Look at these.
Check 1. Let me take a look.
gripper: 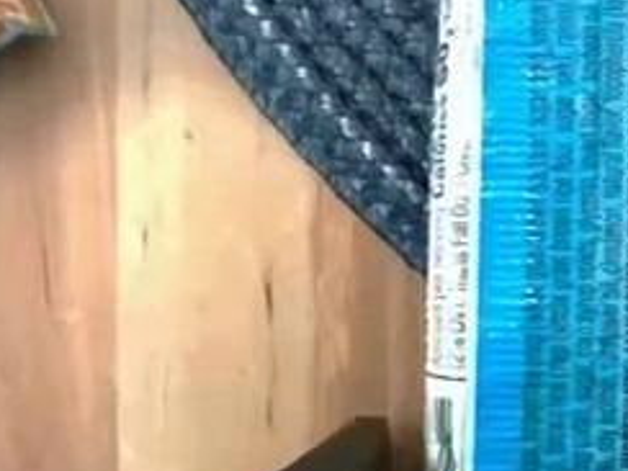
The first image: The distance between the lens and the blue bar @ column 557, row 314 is 3 inches.
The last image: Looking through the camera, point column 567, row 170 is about 3 inches away.
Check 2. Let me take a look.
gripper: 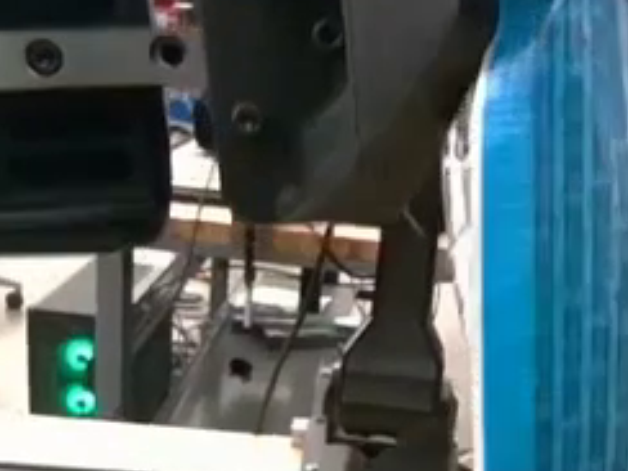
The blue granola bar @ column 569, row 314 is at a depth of 3 inches.
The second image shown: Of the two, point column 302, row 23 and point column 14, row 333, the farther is point column 14, row 333.
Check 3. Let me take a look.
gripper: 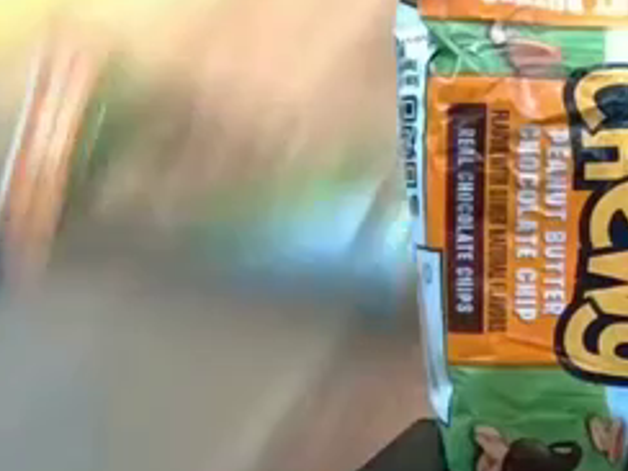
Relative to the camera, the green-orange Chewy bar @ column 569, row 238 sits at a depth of 3 inches.
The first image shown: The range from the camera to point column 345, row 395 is 4 inches.
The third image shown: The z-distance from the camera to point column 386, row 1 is 9 inches.
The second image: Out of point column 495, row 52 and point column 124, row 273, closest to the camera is point column 495, row 52.
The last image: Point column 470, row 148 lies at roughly 3 inches from the camera.
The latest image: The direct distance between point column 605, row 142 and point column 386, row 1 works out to 6 inches.
